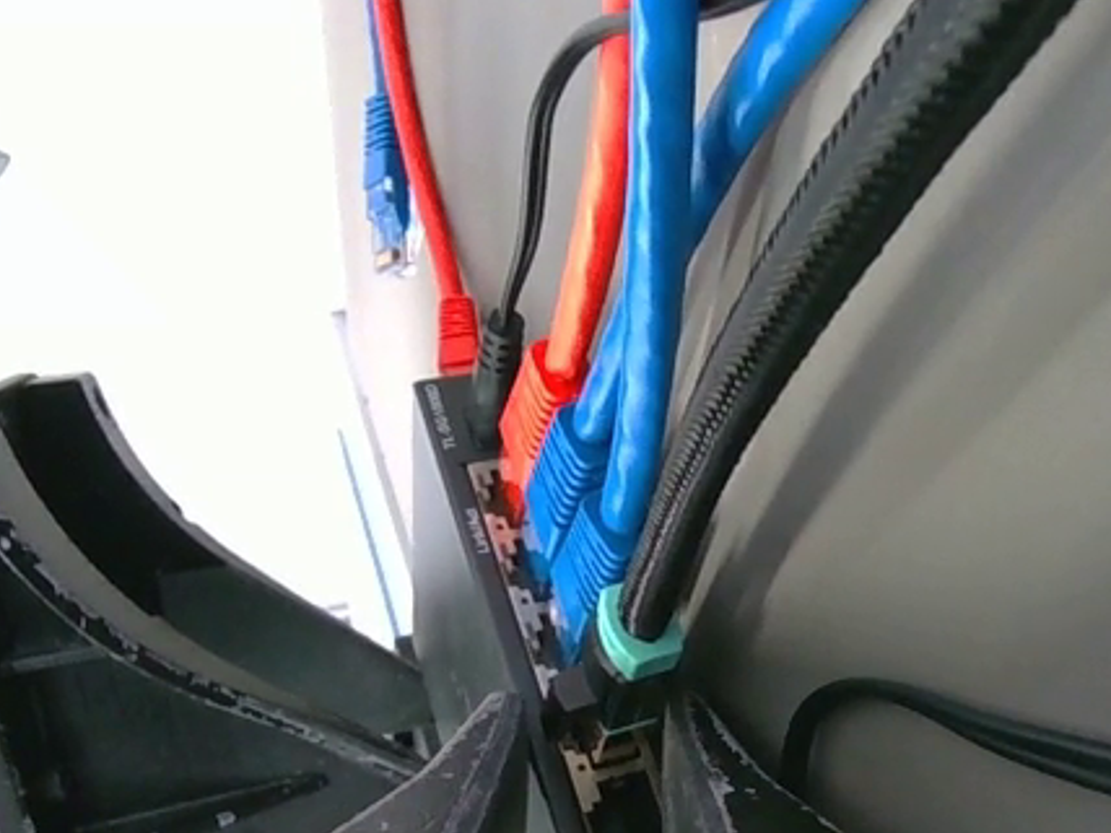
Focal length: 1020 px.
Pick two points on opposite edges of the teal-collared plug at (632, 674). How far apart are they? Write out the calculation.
True size ~ 1.4 cm
Edge pixels: (579, 645), (665, 693)
Apparent size = sqrt((665 - 579)**2 + (693 - 645)**2) = 98 px
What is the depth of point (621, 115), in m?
0.12
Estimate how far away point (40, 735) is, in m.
0.18
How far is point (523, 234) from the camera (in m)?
0.17
